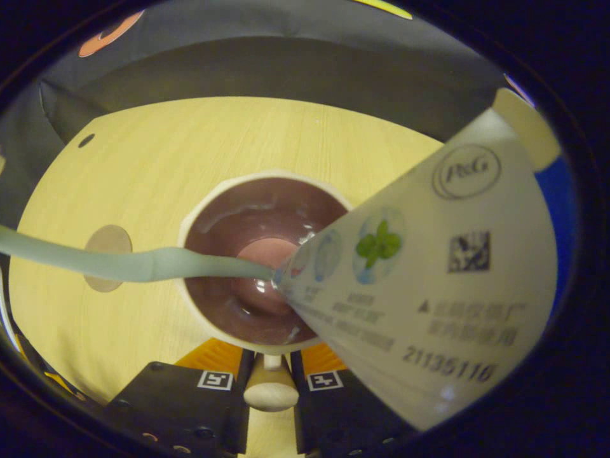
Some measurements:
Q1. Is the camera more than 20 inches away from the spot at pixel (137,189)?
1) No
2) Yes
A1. 1

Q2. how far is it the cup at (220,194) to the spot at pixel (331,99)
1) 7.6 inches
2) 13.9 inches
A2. 2

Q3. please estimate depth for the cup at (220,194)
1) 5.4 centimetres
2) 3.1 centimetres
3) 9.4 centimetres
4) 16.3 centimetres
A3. 3

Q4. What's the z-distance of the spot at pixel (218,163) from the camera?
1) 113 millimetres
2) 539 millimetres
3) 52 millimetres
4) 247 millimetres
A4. 4

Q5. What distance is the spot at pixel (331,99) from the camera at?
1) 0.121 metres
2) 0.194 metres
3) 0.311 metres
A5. 3

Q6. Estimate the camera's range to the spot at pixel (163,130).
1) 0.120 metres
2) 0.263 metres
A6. 2

